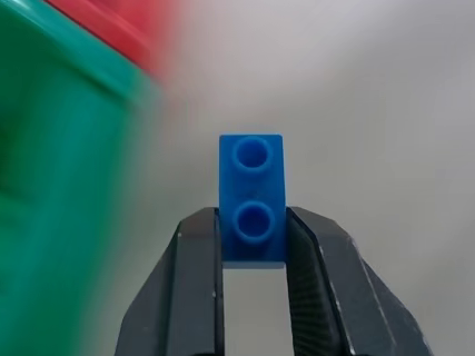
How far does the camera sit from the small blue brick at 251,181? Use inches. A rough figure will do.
Roughly 4 inches

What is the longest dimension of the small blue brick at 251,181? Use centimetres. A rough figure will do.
Roughly 3 centimetres

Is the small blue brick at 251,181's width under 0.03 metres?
Yes

